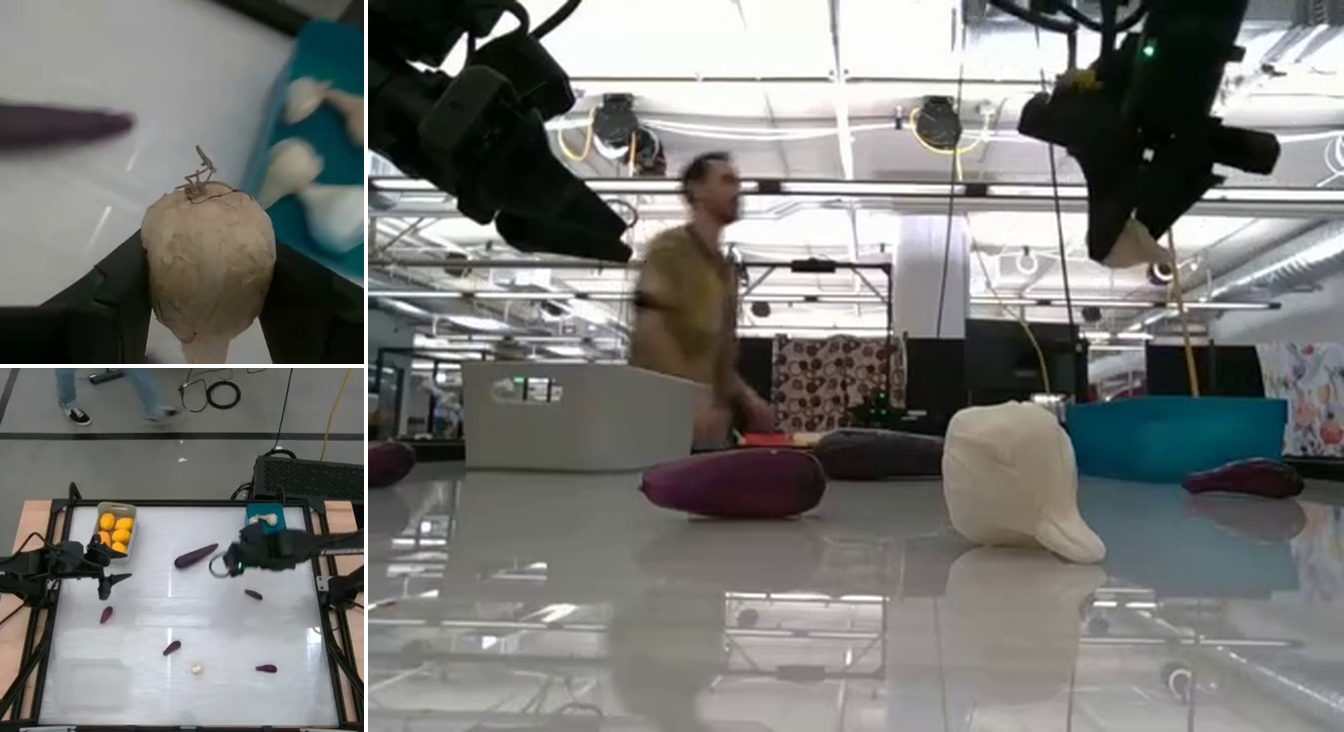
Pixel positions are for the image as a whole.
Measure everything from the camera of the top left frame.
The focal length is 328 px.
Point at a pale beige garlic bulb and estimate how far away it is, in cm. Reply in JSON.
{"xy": [208, 244], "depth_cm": 7.9}
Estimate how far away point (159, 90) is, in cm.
30.1
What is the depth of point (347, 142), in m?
0.306
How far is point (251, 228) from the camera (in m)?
0.082
